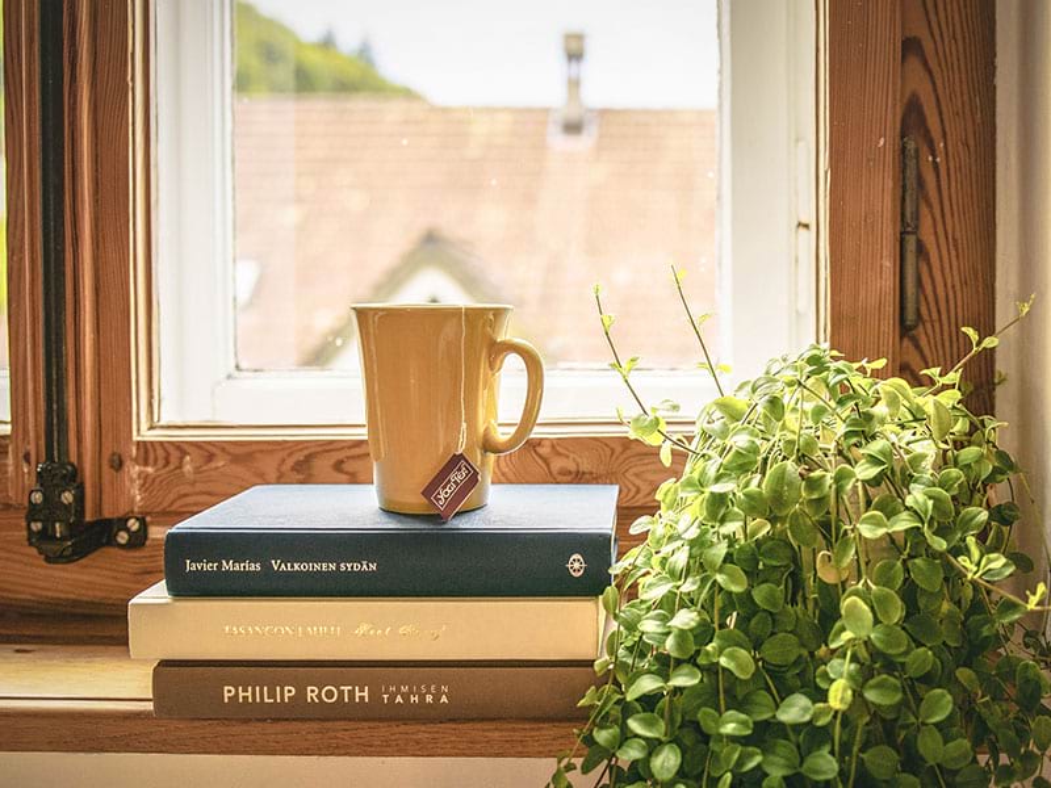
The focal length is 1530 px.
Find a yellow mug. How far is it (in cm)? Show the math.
Position in the image: (436, 395)
Edges: (418, 514), (449, 306)
Apparent size = √((449 − 418)² + (514 − 306)²) = 210 px
True size ≈ 9.9 cm
Depth = focal length × true size / apparent size = 1530 × 9.9 / 210 = 72.1 cm
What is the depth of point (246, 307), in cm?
94.1
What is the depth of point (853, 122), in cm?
79.0
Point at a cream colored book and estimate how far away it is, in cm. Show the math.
Position in the image: (360, 625)
Edges: (128, 625), (601, 629)
Apparent size = √((601 − 128)² + (629 − 625)²) = 473 px
True size ≈ 21.2 cm
Depth = focal length × true size / apparent size = 1530 × 21.2 / 473 = 68.6 cm
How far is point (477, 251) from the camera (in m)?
0.94
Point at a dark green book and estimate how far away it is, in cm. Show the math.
Position in the image: (393, 544)
Edges: (164, 552), (614, 540)
Apparent size = √((614 − 164)² + (552 − 540)²) = 450 px
True size ≈ 20.2 cm
Depth = focal length × true size / apparent size = 1530 × 20.2 / 450 = 68.7 cm
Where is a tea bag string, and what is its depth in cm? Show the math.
Position in the image: (463, 376)
Edges: (461, 453), (464, 305)
Apparent size = √((464 − 461)² + (453 − 305)²) = 148 px
True size ≈ 7.0 cm
Depth = focal length × true size / apparent size = 1530 × 7.0 / 148 = 72.4 cm
